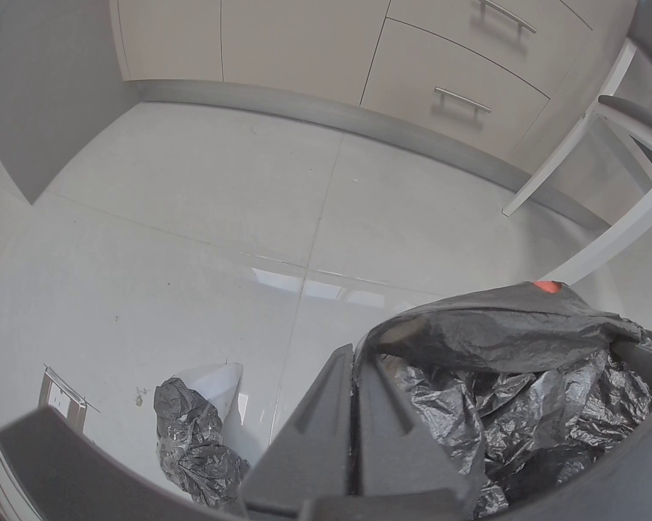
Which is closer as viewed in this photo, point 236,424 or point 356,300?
point 236,424

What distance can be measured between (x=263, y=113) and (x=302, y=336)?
0.636 metres

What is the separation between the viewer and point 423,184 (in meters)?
0.531

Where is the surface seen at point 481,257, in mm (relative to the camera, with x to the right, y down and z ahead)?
(355, 1, 440)

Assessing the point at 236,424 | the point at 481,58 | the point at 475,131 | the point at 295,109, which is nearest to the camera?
the point at 236,424

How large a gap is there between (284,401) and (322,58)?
0.652m

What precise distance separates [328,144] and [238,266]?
402mm

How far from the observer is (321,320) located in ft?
1.099

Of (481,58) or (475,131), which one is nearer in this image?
(481,58)

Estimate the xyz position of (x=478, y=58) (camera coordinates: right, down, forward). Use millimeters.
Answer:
(324, -433, 296)

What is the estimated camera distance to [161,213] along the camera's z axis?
1.238 feet

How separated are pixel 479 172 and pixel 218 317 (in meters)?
0.814

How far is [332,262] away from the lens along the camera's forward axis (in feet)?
1.264

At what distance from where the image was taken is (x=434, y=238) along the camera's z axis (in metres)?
0.445

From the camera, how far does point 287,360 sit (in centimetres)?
30.1

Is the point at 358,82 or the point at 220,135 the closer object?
the point at 358,82

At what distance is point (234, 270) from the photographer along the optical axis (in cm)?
35.2

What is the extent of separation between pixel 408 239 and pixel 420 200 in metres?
0.138

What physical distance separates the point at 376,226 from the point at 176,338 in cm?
39.6

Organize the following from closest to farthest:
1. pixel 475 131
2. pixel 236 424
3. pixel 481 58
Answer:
1. pixel 236 424
2. pixel 481 58
3. pixel 475 131

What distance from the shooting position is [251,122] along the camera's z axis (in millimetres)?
557

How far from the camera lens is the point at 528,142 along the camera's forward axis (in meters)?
0.413

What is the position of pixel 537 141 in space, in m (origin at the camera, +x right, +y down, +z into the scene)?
(0.580, -0.318, 0.398)
